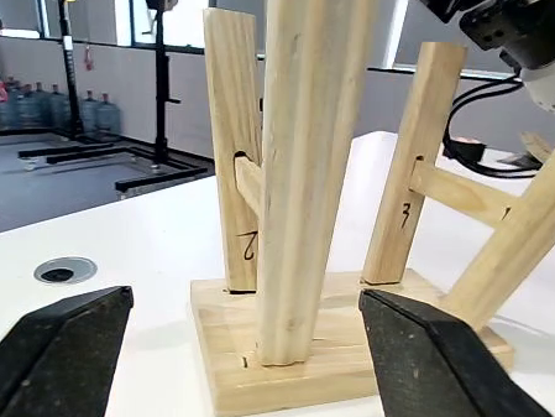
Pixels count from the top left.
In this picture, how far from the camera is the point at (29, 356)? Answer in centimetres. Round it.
6
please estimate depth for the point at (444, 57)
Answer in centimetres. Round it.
30
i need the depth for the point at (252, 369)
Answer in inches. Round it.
9
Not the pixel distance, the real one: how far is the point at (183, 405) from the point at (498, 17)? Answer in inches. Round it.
14
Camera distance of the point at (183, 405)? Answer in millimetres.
226
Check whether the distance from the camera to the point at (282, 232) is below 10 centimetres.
no
